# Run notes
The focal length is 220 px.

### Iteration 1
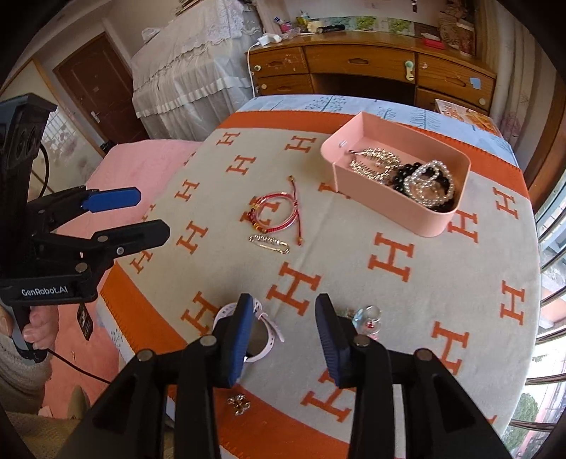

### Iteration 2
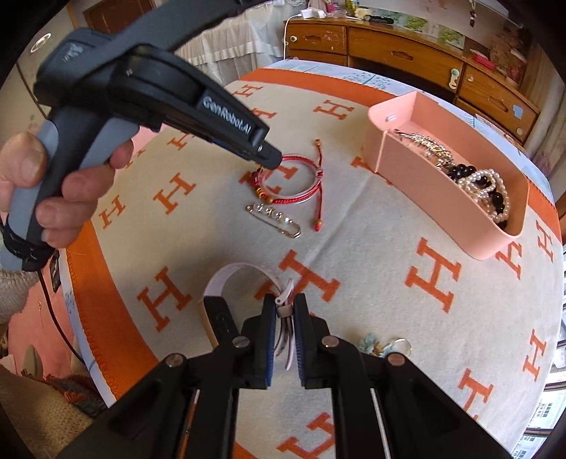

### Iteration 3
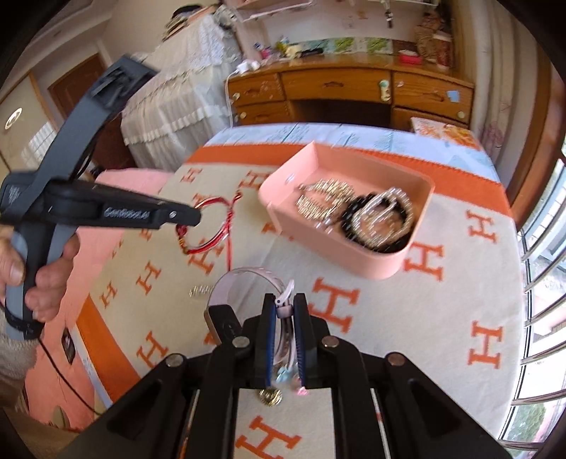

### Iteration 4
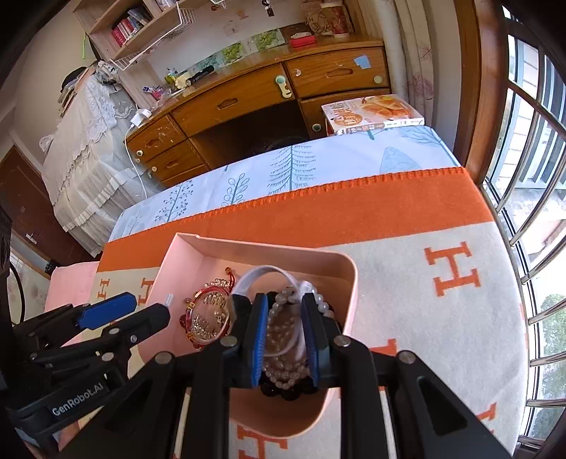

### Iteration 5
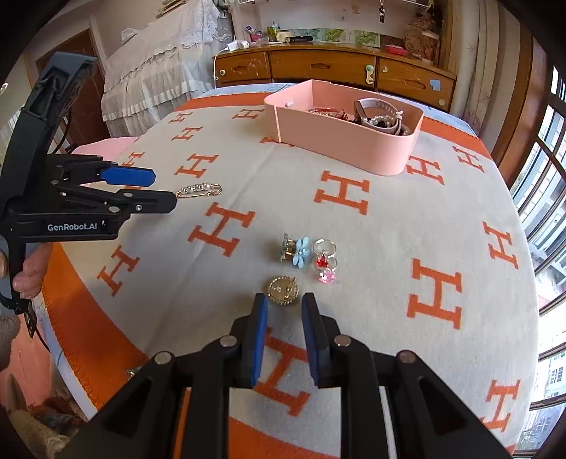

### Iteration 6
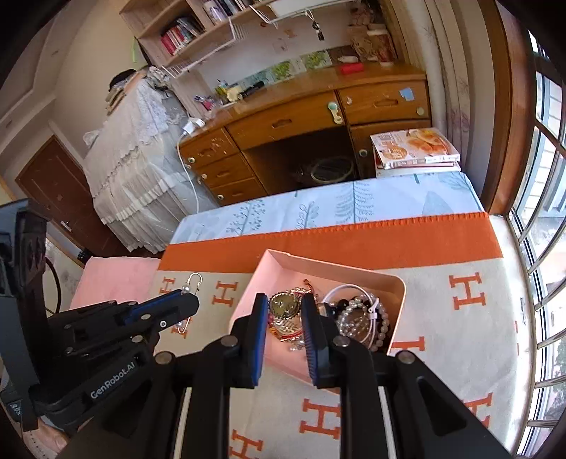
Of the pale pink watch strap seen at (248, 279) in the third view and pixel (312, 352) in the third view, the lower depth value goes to pixel (312, 352) in the third view.
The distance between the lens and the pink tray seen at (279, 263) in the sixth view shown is 303mm.
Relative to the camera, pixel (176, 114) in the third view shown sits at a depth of 1108mm.
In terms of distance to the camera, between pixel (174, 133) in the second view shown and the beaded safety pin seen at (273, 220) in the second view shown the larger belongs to pixel (174, 133) in the second view shown.
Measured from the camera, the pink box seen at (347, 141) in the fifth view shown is 183mm away.
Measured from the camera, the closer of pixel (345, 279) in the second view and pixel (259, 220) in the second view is pixel (345, 279) in the second view.
